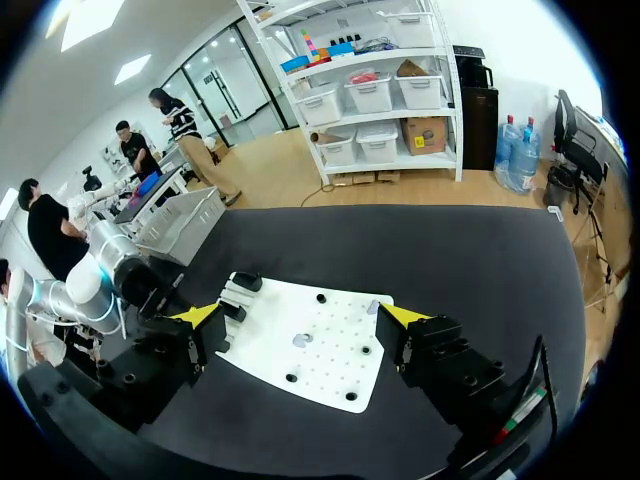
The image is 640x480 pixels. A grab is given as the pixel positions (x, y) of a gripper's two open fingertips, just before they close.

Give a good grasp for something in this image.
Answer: [[342, 406], [360, 386]]

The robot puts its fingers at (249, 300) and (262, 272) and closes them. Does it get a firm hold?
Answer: Yes

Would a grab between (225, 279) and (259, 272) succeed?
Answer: No

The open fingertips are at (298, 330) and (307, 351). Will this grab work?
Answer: Yes

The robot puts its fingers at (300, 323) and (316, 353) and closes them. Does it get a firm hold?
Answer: Yes

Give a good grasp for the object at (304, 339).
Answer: [[297, 331], [307, 350]]

